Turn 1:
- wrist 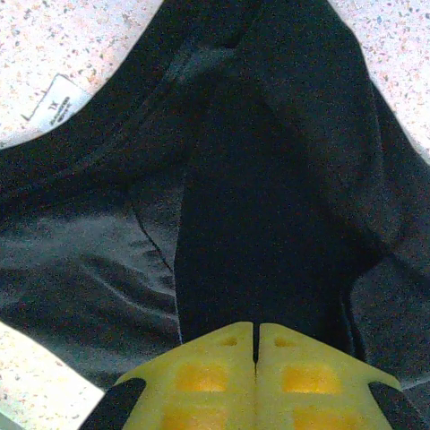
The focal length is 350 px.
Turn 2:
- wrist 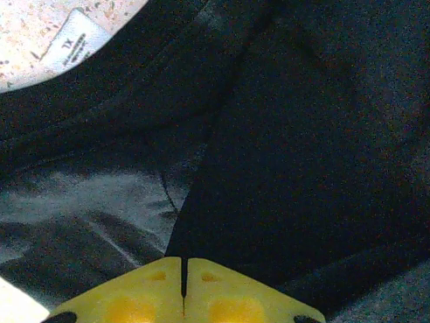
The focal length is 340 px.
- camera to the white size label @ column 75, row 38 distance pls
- Around 0.157 meters
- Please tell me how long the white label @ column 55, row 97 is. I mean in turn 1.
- Around 0.031 meters
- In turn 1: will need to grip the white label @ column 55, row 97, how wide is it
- Around 0.017 meters
